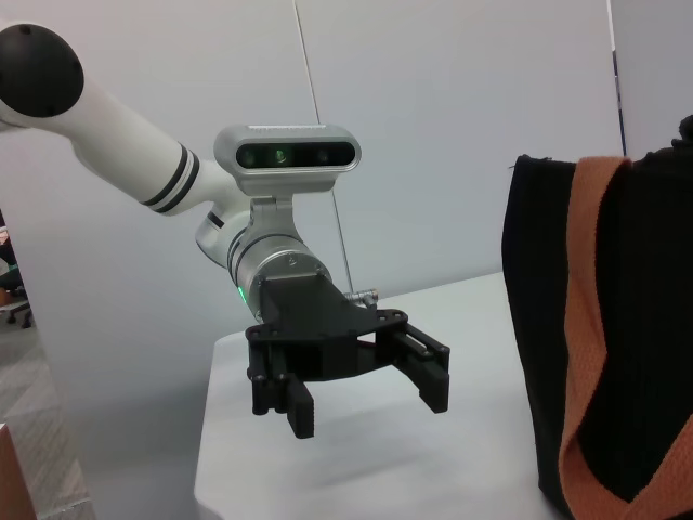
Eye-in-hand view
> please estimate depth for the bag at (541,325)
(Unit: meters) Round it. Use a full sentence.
The picture puts the bag at (541,325) at a depth of 0.34 meters.
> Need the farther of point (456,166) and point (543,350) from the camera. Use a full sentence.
Given point (456,166) and point (543,350), the farther one from the lens is point (456,166).
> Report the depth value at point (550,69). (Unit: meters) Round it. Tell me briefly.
Point (550,69) lies at roughly 0.86 meters from the camera.
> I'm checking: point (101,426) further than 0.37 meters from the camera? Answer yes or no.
Yes
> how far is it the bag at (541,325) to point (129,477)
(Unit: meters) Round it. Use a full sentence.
The distance of the bag at (541,325) from point (129,477) is about 0.71 meters.
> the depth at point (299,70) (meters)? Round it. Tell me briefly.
Point (299,70) sits 0.80 meters from the camera.
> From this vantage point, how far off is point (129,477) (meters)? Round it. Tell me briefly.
The distance from the camera to point (129,477) is 0.87 meters.
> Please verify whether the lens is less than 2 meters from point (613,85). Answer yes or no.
Yes
